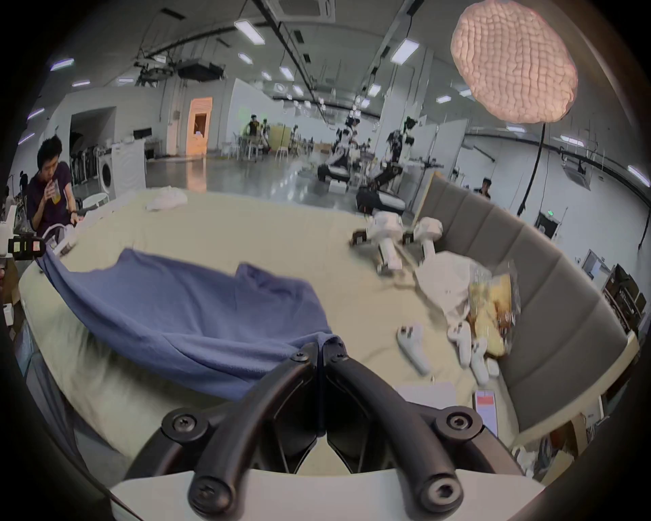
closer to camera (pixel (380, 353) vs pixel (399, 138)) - Pixel (380, 353)
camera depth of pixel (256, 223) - 2.5ft
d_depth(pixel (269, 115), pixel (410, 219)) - 8.3ft
